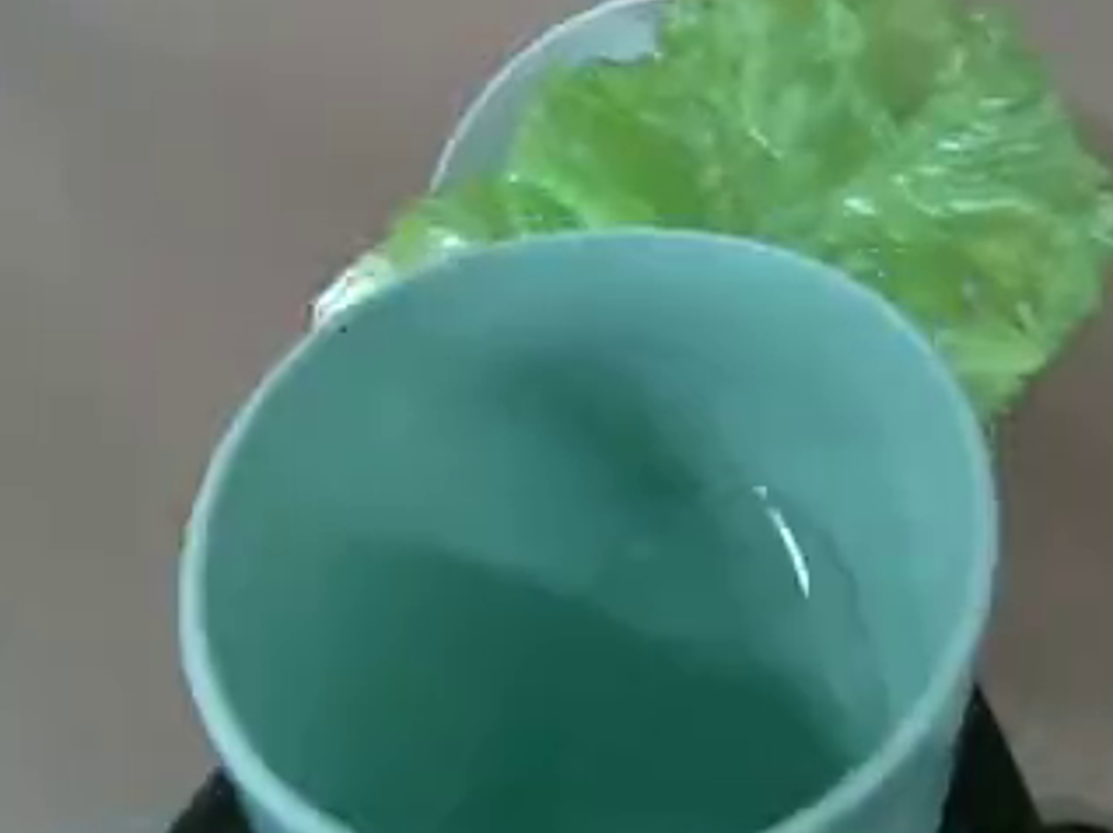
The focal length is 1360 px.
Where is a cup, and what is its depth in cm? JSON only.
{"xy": [589, 551], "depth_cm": 15.3}
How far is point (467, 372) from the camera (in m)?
0.136
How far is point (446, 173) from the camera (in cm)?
30.3
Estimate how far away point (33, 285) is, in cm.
42.7
